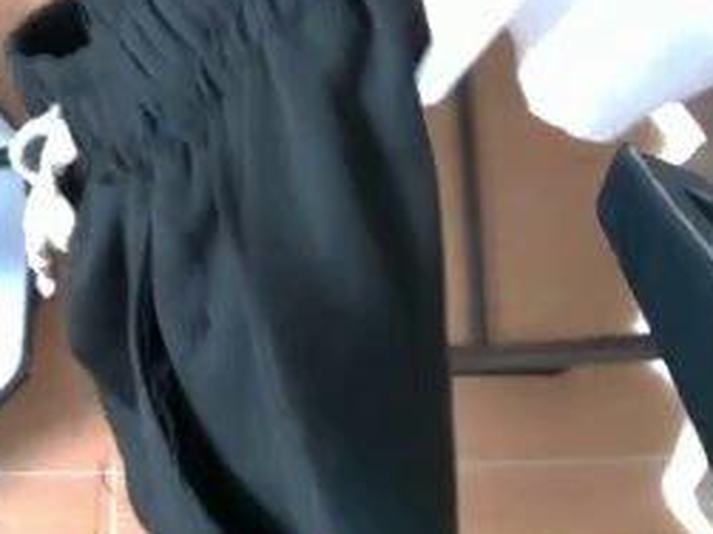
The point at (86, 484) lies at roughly 1.18 m from the camera.
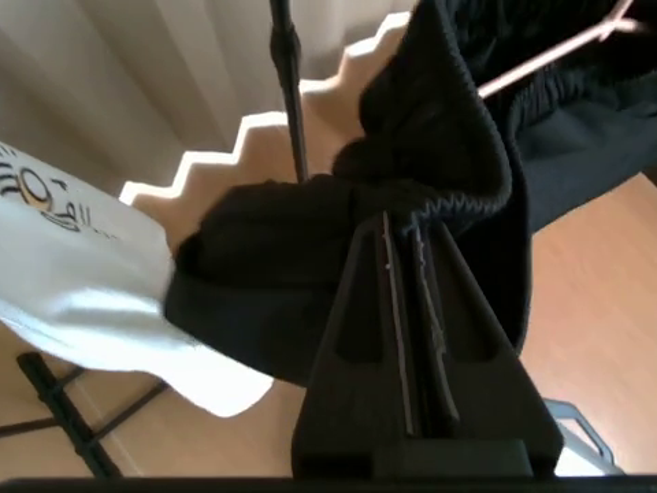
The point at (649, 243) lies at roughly 1.26 m from the camera.
